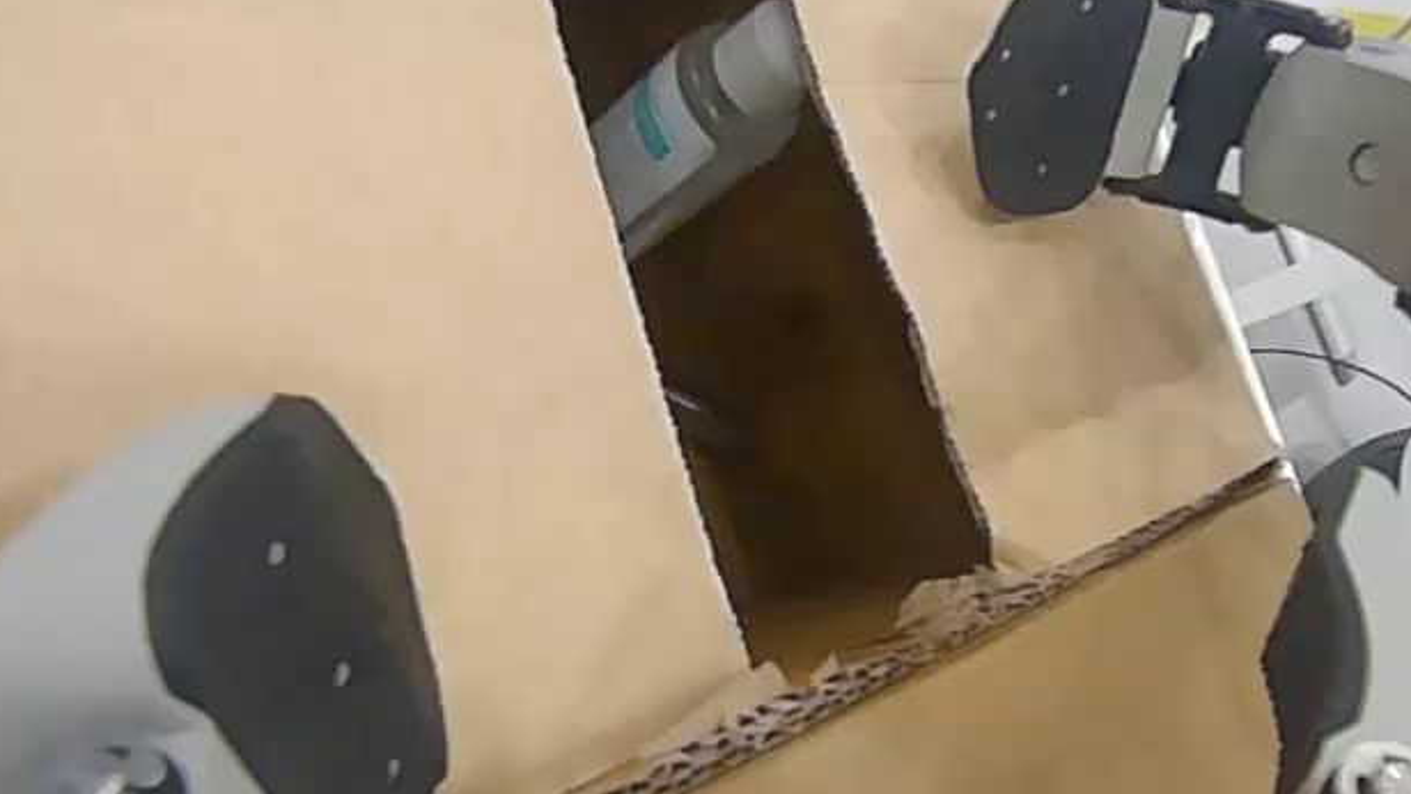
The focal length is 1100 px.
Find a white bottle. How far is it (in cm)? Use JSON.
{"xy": [719, 104], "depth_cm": 28.5}
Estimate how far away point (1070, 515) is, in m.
0.25
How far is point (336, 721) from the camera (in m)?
0.10
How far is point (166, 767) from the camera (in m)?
0.08
